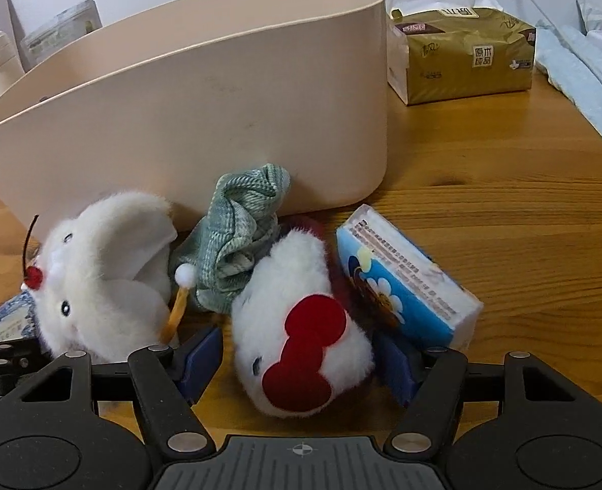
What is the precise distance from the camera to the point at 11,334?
0.180m

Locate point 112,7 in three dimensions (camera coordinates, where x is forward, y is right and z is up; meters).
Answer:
(0.532, -0.346, 0.434)

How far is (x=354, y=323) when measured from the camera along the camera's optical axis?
0.392 feet

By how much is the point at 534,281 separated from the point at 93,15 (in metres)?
0.591

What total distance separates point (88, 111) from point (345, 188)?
0.463 feet

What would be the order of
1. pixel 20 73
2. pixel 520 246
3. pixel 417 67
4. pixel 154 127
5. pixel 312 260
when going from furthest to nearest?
pixel 20 73 > pixel 417 67 > pixel 520 246 > pixel 154 127 > pixel 312 260

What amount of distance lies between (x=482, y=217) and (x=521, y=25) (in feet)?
0.667

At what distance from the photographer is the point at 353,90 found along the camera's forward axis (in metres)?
0.161

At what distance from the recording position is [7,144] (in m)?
0.164

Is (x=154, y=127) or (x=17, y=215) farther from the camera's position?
(x=17, y=215)

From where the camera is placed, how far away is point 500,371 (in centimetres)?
8.5

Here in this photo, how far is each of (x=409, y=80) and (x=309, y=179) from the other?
153 mm

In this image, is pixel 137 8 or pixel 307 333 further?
pixel 137 8

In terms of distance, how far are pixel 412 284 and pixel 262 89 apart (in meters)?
0.101

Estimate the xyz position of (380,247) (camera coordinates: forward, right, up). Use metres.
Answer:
(0.144, 0.031, -0.001)

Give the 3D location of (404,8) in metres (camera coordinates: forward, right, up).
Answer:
(0.277, 0.090, 0.206)

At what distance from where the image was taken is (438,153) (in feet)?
0.822

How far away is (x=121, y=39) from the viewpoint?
11.93 inches

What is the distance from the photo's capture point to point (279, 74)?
5.84 inches

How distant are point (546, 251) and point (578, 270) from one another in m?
0.023

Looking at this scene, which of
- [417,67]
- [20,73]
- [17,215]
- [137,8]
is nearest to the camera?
[17,215]

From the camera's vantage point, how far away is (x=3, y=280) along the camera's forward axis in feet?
0.827

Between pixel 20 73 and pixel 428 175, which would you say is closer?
pixel 428 175
